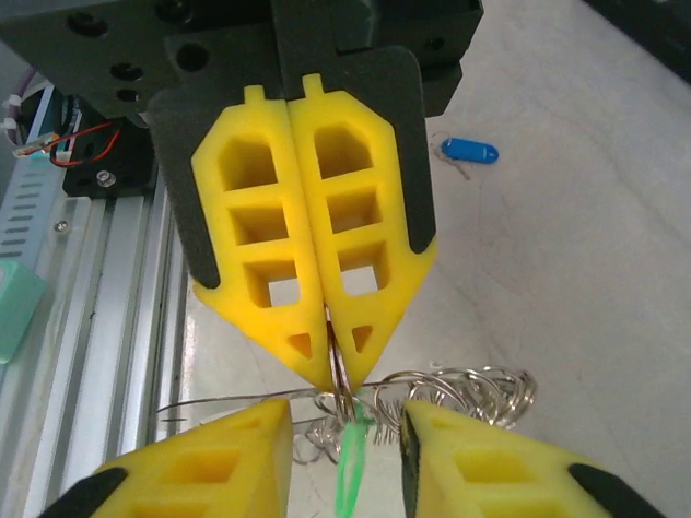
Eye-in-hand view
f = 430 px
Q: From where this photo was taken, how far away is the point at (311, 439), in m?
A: About 0.253 m.
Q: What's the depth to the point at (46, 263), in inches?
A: Roughly 12.1 in from the viewpoint.
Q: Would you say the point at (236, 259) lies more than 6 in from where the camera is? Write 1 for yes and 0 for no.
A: 0
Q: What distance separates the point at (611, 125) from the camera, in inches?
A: 15.4 in from the camera.
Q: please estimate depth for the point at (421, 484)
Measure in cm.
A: Around 7.1 cm.
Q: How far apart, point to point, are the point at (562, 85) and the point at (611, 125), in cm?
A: They're about 6.2 cm apart.
